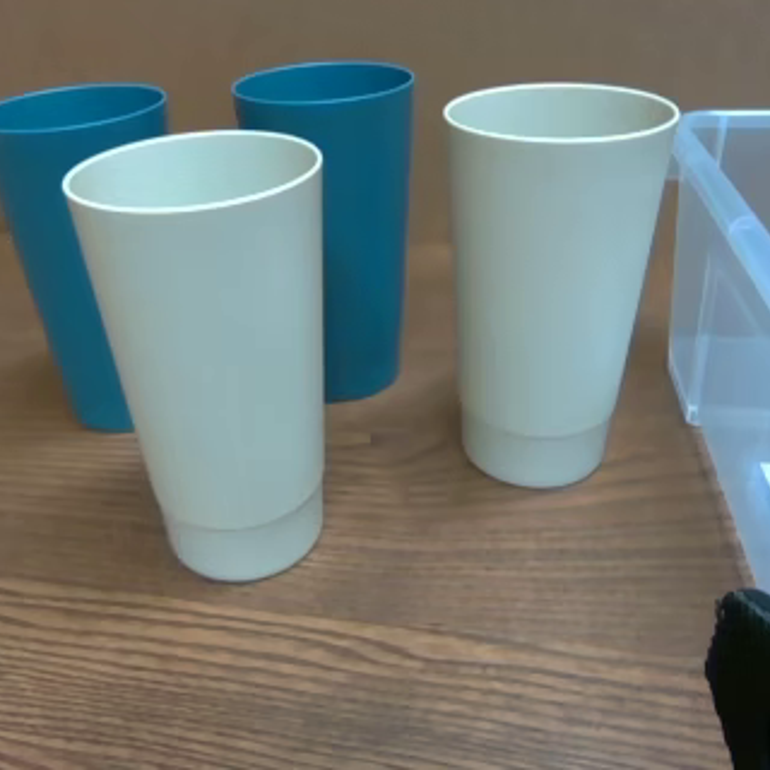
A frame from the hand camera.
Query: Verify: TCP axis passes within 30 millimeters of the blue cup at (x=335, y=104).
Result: yes
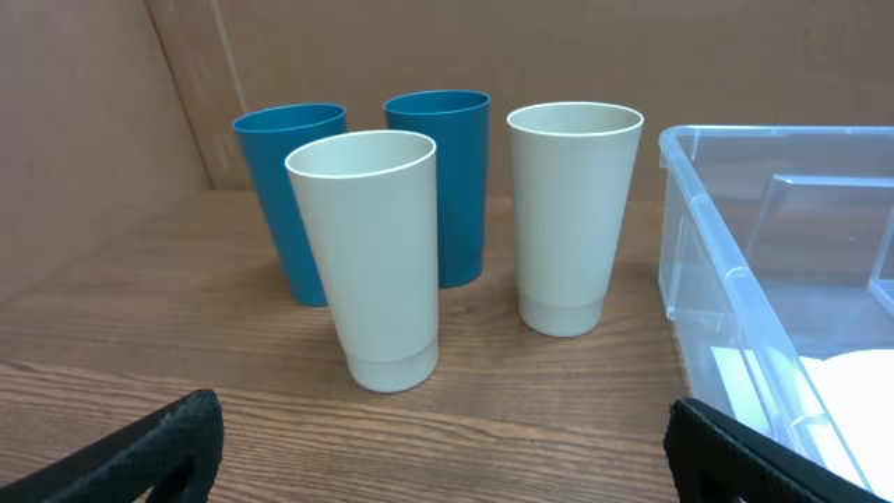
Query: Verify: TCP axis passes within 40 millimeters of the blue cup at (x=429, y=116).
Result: yes
